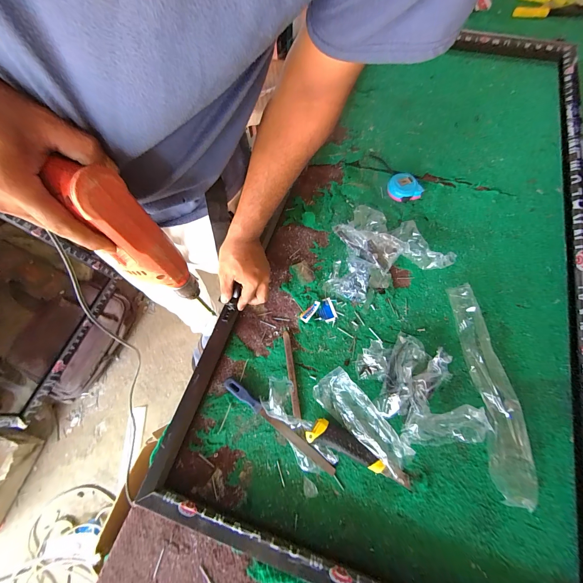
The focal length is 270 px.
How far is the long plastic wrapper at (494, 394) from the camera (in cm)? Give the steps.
Opposite edges: (469, 285), (521, 507)
Real span: about 39.2 cm
Span in the image = sqrt((521 - 469)^2 + (507 - 285)^2) = 228 px
Distance = focal length * real span / span in the image = 270 * 39.2 / 228 = 46.4 cm
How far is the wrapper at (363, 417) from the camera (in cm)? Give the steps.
Opposite edges: (313, 386), (405, 480)
Real span: about 21.5 cm
Span in the image = sqrt((405 - 313)^2 + (480 - 386)^2) = 132 px
Distance = focal length * real span / span in the image = 270 * 21.5 / 132 = 44.0 cm
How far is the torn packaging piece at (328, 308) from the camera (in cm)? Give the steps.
Opposite edges: (323, 299), (332, 322)
Real span: about 4.9 cm
Span in the image = sqrt((332 - 323)^2 + (322 - 299)^2) = 25 px
Distance = focal length * real span / span in the image = 270 * 4.9 / 25 = 52.9 cm
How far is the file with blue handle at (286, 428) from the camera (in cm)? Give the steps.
Opposite edges: (225, 380), (335, 474)
Real span: about 24.8 cm
Span in the image = sqrt((335 - 225)^2 + (474 - 380)^2) = 145 px
Distance = focal length * real span / span in the image = 270 * 24.8 / 145 = 46.2 cm
